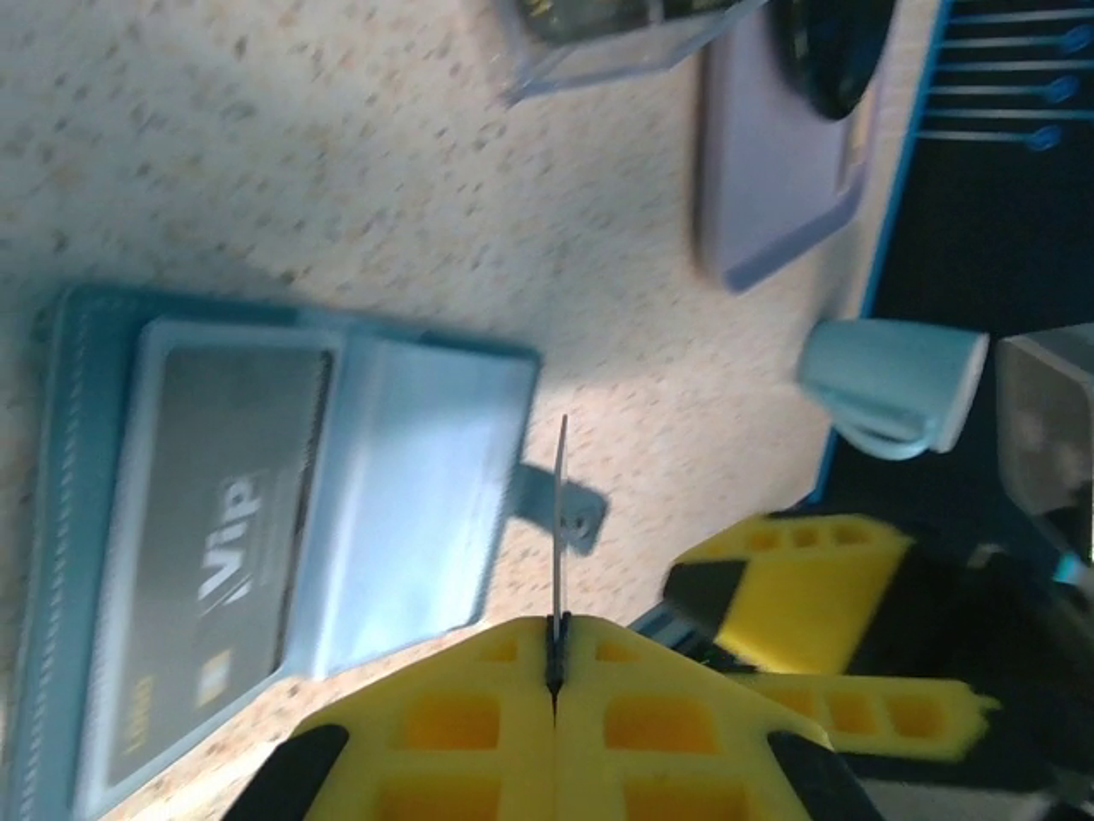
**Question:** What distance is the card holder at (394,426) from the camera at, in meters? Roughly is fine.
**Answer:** About 0.19 m.

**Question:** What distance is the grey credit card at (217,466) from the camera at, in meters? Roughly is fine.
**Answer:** About 0.14 m.

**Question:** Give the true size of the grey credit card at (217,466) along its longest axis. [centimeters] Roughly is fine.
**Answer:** Best guess, 9 cm.

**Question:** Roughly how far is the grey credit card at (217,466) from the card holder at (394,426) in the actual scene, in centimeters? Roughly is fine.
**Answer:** About 5 cm apart.

